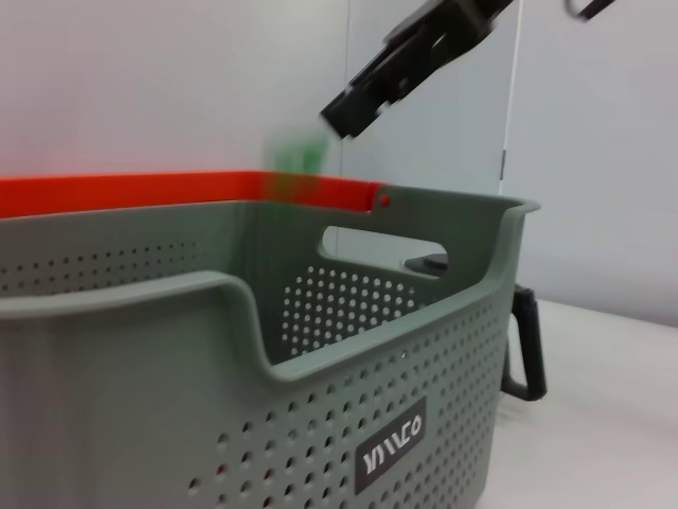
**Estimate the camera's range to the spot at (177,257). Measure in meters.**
Looks like 0.481 meters.

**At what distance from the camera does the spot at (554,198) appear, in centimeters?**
The spot at (554,198) sits about 91.5 centimeters away.

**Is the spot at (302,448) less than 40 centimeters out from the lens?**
Yep.

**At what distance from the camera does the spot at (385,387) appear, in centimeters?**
26.4 centimeters, roughly.

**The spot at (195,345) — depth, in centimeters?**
Looks like 17.8 centimeters.

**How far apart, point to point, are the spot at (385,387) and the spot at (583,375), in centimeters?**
It's about 45.2 centimeters.

